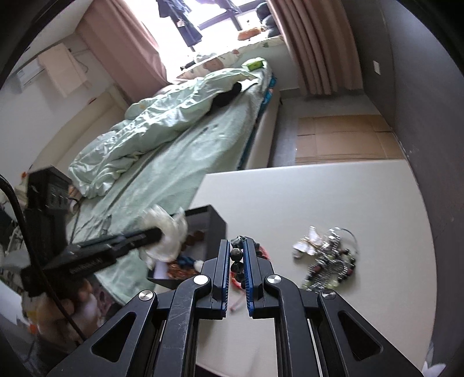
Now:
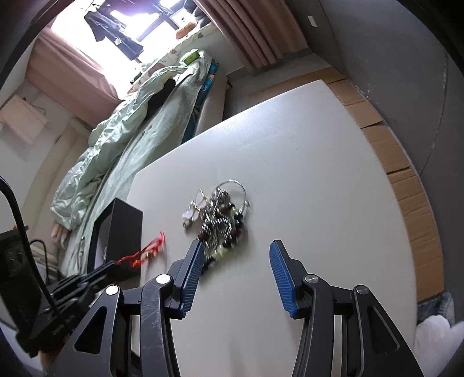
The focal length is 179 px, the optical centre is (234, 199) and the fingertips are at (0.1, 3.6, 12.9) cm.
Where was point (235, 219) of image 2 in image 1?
[350, 262]
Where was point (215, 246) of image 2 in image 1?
[328, 279]
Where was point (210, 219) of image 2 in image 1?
[327, 257]
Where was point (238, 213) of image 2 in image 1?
[353, 259]
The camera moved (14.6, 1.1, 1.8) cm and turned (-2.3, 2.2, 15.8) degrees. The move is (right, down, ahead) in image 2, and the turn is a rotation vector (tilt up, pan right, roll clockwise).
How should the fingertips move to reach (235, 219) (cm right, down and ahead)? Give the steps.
Match in image 1: (350, 262)
Lens distortion: too large to triangulate
Estimated depth: about 16.1 cm
Right of the camera = (x - centre x) * depth / focal length = (235 - 234) * 16.1 / 179 = 0.1 cm
Down from the camera = (y - centre y) * depth / focal length = (219 - 199) * 16.1 / 179 = 1.8 cm
From the fingertips = (right, down, depth) - fingertips = (0.1, 1.8, 16.1) - (0.1, 3.6, 12.9) = (0.0, -1.8, 3.2) cm
Would the fingertips close on that exact spot? no
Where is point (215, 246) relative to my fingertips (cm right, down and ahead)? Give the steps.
Match in image 1: (328, 279)
Lens distortion: too large to triangulate
Estimated depth: about 16.6 cm
Right of the camera = (x - centre x) * depth / focal length = (215 - 234) * 16.6 / 179 = -1.8 cm
Down from the camera = (y - centre y) * depth / focal length = (246 - 199) * 16.6 / 179 = 4.4 cm
From the fingertips = (right, down, depth) - fingertips = (-1.8, 4.4, 16.6) - (0.1, 3.6, 12.9) = (-1.9, 0.8, 3.7) cm
Would the fingertips close on that exact spot? no
